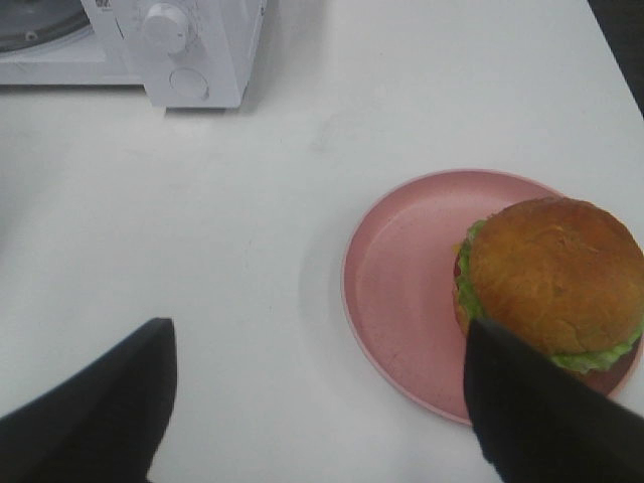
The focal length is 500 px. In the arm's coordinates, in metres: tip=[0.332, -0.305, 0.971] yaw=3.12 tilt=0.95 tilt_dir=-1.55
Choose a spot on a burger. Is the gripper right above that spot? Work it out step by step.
Burger: at (554, 277)
Where the gripper would land: (334, 477)
Error right in the picture: about 0.128 m
Error up in the picture: about 0.090 m
Picture right, in the arm's axes = (cos(yaw), sin(yaw)) = (cos(3.12), sin(3.12)) = (-1.000, 0.022)
Picture up, in the arm's axes = (-sin(yaw), cos(yaw)) = (-0.022, -1.000)
Move = error right * picture right + error up * picture up = 0.128 * (-1.000, 0.022) + 0.090 * (-0.022, -1.000) = (-0.130, -0.087) m
New position = tip + move = (0.332, -0.305) + (-0.130, -0.087) = (0.202, -0.392) m
Length of the move = sqrt((-0.130)^2 + (-0.087)^2) = 0.156 m
Lined up (within 0.02 m)? 0.156 >= 0.02, so no
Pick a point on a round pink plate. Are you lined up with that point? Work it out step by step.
Round pink plate: at (403, 282)
Where the gripper would land: (334, 477)
Error right in the picture: about 0.057 m
Error up in the picture: about 0.135 m
Picture right, in the arm's axes = (cos(yaw), sin(yaw)) = (cos(3.12), sin(3.12)) = (-1.000, 0.022)
Picture up, in the arm's axes = (-sin(yaw), cos(yaw)) = (-0.022, -1.000)
Move = error right * picture right + error up * picture up = 0.057 * (-1.000, 0.022) + 0.135 * (-0.022, -1.000) = (-0.060, -0.134) m
New position = tip + move = (0.332, -0.305) + (-0.060, -0.134) = (0.272, -0.439) m
Length of the move = sqrt((-0.060)^2 + (-0.134)^2) = 0.147 m
Lined up (within 0.02 m)? 0.147 >= 0.02, so no
